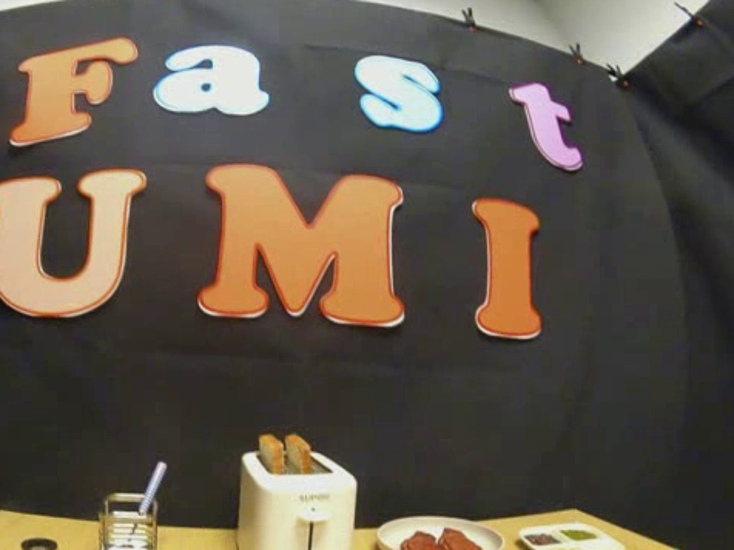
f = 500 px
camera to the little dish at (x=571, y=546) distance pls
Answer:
60.6 cm
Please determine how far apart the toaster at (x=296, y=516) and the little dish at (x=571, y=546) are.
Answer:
45.0 cm
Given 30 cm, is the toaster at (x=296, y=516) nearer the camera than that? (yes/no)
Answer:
No
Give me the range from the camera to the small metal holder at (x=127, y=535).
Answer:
45.2 cm
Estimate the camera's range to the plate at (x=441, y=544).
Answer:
60.9 cm
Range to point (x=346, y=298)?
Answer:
83.8 cm
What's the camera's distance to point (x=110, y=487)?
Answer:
65.6 cm
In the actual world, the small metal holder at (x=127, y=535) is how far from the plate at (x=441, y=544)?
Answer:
42.8 cm
